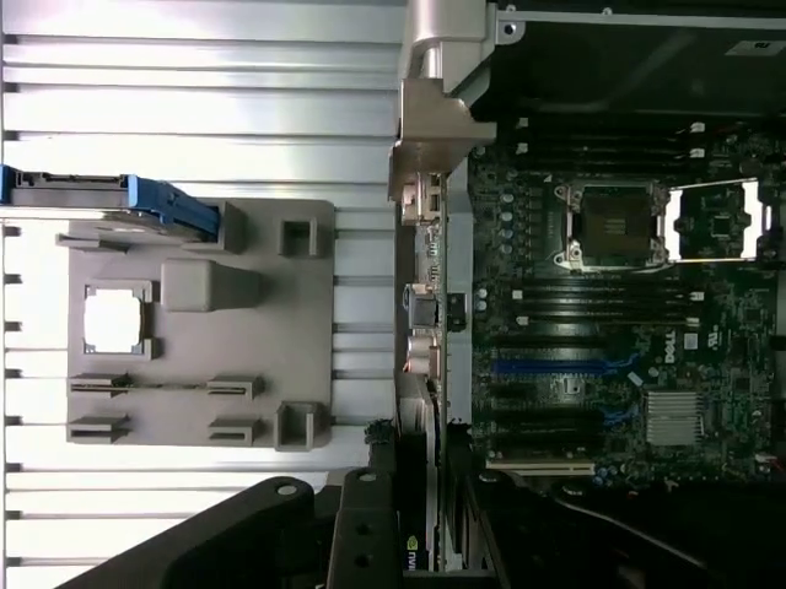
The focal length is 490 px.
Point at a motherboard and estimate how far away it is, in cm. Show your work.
Location: (629, 233)
Opposite edges: (622, 484), (628, 117)
Size in pixels = sqrt((628 - 622)^2 + (484 - 117)^2) = 367 px
Physical size: about 30.3 cm
Distance = focal length * physical size / size in pixels = 490 * 30.3 / 367 = 40.5 cm
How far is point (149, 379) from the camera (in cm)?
39.7
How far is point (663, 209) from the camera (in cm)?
39.2
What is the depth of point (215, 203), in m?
0.363
